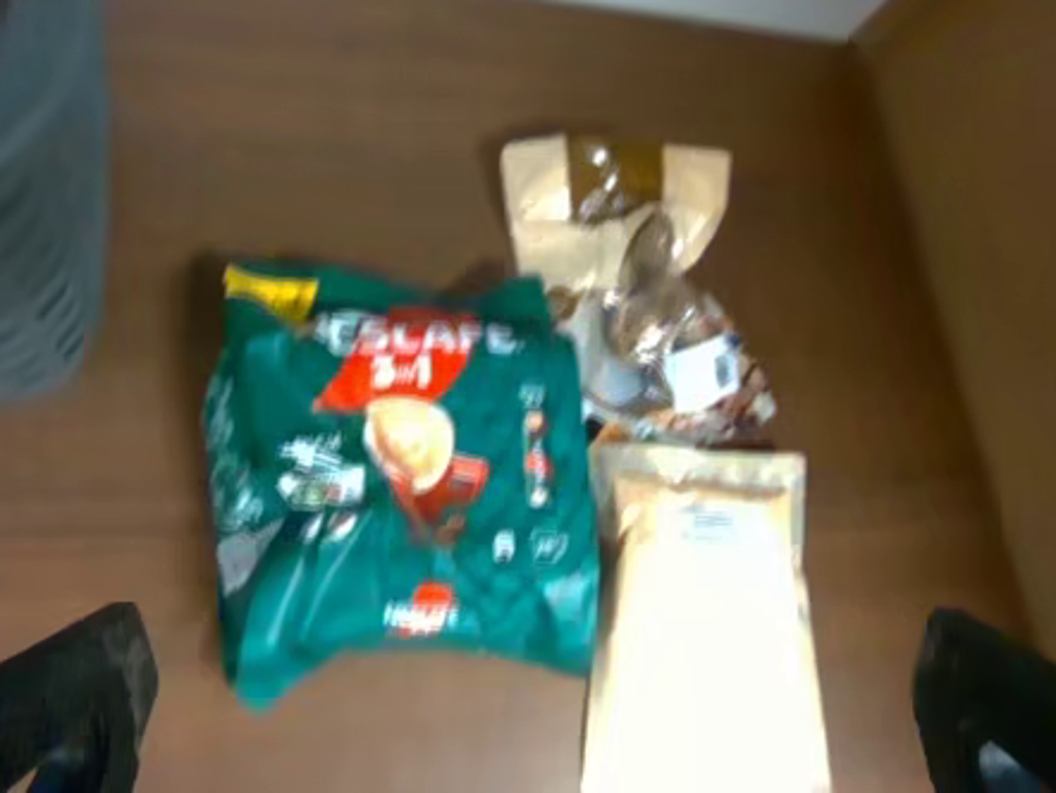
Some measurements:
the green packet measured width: 19.6 cm
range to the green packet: 41.1 cm
